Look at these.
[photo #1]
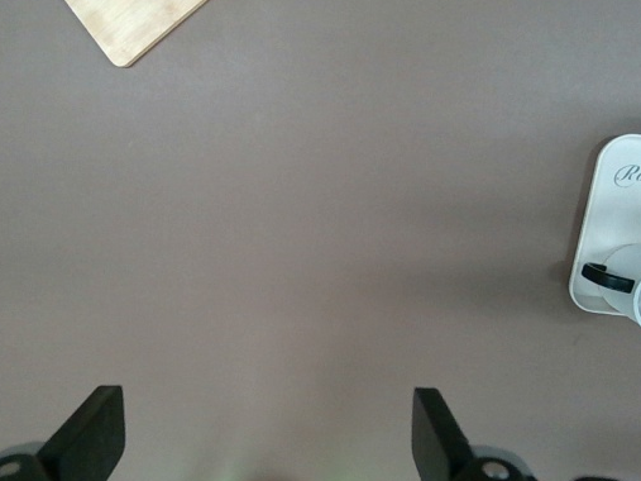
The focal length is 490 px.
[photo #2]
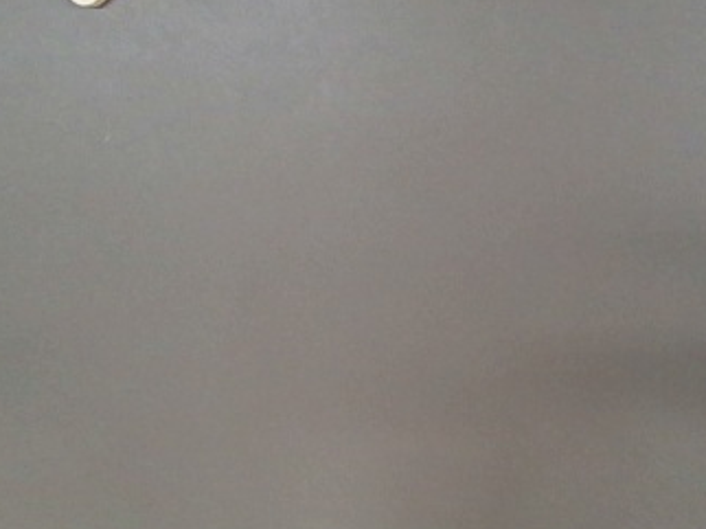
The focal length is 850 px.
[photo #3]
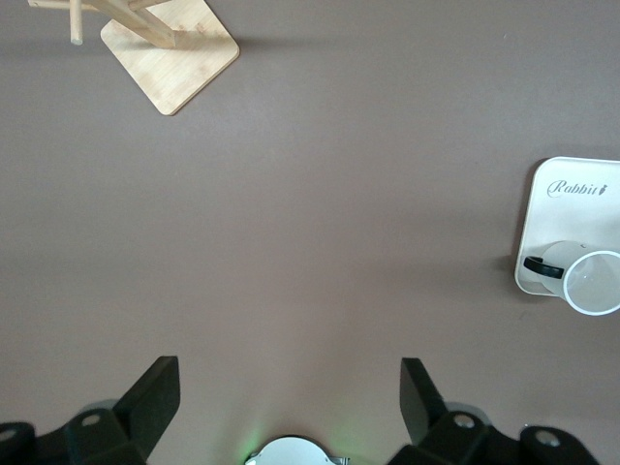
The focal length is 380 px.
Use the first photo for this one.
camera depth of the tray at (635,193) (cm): 60
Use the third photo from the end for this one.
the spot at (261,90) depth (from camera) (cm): 59
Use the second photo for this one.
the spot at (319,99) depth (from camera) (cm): 61
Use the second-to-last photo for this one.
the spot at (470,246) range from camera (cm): 61
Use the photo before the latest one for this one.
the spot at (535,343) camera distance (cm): 62
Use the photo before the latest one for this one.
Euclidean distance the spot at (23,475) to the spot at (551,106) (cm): 50
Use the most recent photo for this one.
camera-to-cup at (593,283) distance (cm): 59
